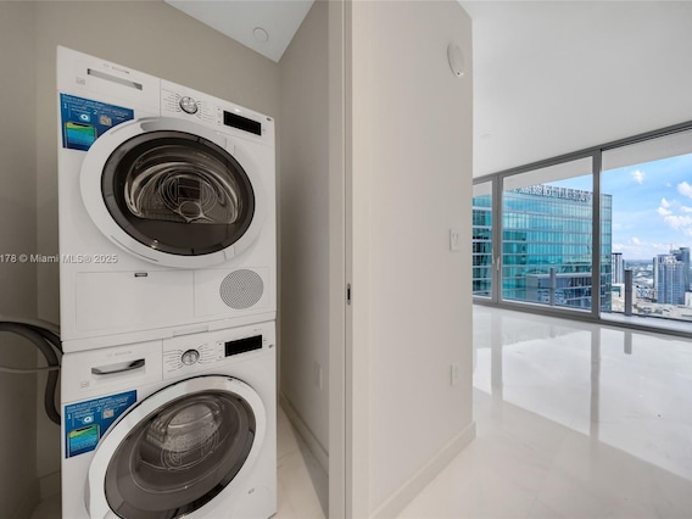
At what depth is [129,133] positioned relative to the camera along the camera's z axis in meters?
0.87

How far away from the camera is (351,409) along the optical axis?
984mm

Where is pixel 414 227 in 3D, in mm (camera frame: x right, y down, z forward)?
(308, -143, 1228)

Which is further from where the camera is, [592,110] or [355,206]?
[592,110]

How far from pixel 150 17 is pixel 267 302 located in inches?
68.5

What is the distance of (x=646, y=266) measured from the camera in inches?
147

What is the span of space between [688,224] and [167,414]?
543 centimetres

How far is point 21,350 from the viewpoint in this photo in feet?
3.74

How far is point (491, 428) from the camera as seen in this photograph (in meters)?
1.70

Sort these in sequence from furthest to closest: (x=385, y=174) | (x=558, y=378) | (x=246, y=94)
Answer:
(x=558, y=378)
(x=246, y=94)
(x=385, y=174)

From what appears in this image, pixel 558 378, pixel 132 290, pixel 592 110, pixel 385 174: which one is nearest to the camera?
pixel 132 290

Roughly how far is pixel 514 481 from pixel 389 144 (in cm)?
166

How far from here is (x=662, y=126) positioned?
11.0 feet

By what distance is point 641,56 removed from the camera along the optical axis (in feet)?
6.99

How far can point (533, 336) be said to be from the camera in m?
3.47

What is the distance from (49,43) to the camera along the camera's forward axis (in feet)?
4.22

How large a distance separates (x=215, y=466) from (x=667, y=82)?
4.40 metres

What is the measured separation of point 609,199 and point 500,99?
2632 millimetres

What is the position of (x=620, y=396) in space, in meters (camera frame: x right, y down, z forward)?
(2.04, 1.02, 2.02)

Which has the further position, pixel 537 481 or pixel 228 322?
pixel 537 481

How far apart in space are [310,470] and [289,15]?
8.33 ft

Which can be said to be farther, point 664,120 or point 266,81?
point 664,120

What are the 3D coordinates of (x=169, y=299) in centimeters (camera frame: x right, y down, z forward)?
(-60, 13, 95)
